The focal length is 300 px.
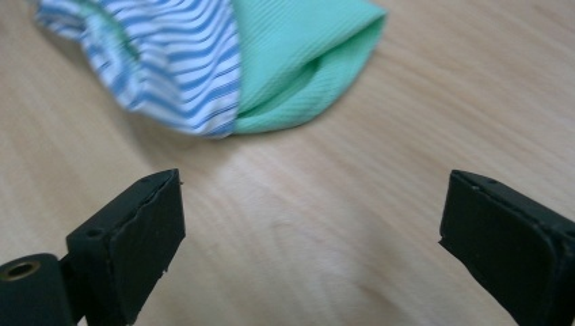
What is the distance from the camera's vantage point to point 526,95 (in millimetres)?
164

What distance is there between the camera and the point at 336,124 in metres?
0.149

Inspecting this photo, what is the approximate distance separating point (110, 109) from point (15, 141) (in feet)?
0.143

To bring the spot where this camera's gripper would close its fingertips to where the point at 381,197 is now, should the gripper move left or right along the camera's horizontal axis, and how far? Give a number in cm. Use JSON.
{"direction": "right", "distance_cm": 3.4}

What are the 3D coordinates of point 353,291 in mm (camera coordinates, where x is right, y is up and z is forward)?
(26, -51, 116)

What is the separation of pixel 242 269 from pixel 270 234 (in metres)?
0.018

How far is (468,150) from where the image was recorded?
147mm

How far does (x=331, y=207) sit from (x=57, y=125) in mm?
137

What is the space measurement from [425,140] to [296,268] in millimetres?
90

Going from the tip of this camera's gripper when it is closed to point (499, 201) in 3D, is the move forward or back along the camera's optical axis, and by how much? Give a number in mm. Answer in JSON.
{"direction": "back", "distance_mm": 43}

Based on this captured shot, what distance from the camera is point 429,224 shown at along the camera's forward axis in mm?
129

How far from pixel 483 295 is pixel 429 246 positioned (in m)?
0.027

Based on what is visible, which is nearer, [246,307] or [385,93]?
[246,307]

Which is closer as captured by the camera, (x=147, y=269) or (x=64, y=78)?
(x=147, y=269)

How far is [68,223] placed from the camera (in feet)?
0.402

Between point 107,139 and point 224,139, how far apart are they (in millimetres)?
55

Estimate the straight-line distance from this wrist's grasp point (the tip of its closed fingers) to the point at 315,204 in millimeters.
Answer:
22

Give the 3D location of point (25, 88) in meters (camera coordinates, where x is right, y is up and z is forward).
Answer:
(-0.134, 0.038, 0.150)

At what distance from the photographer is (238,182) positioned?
0.437ft

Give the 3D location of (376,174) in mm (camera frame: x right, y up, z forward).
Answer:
(42, -6, 138)

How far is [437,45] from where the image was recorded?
6.96 inches

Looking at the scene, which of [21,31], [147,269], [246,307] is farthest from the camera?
[21,31]

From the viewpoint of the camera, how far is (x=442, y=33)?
181mm

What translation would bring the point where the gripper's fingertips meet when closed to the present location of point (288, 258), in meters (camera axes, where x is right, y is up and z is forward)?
(-0.008, -0.032, 0.007)

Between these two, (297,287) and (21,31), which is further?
(21,31)

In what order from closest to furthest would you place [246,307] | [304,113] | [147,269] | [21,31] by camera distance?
[147,269] → [246,307] → [304,113] → [21,31]

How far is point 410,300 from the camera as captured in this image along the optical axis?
0.115 m
